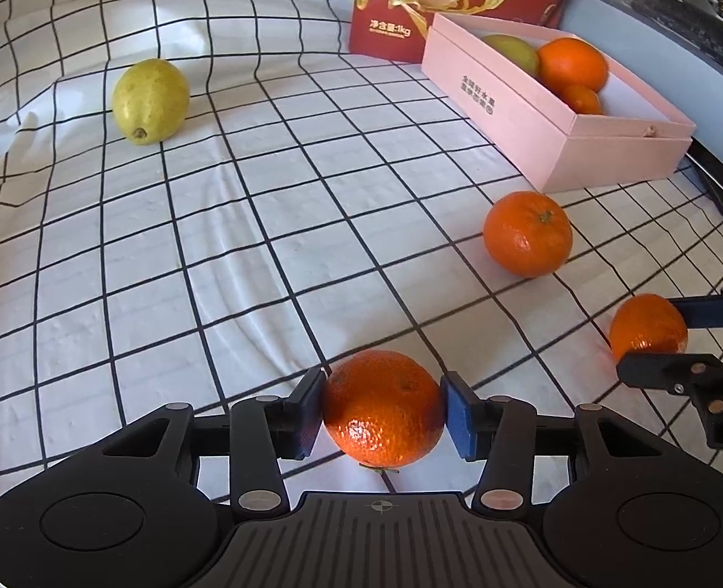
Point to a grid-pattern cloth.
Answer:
[214,249]

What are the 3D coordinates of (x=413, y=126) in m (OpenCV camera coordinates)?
(0.040, -0.129, 0.299)

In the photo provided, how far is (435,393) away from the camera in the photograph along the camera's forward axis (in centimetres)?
13.1

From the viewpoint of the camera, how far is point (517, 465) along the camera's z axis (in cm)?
6.9

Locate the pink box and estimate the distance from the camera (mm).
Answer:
[560, 139], 234 mm

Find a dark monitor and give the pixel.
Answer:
[708, 84]

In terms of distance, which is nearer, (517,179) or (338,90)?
(517,179)

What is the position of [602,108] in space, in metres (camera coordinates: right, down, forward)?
(0.266, -0.205, 0.367)

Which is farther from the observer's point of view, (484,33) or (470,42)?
(484,33)

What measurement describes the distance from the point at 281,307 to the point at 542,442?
137mm

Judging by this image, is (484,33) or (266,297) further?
(484,33)

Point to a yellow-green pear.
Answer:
(151,101)

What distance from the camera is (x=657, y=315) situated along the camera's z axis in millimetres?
165

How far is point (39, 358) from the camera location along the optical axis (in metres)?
0.160

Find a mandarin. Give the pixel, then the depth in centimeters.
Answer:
(382, 409), 12.5 centimeters

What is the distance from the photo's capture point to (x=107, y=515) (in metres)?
0.050

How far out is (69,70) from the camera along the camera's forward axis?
251 mm

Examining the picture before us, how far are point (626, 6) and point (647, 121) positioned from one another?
299 mm

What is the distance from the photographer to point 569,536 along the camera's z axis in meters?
0.048

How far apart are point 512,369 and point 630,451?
116 millimetres

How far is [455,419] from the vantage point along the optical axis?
0.116m

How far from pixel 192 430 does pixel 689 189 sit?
45.8 cm
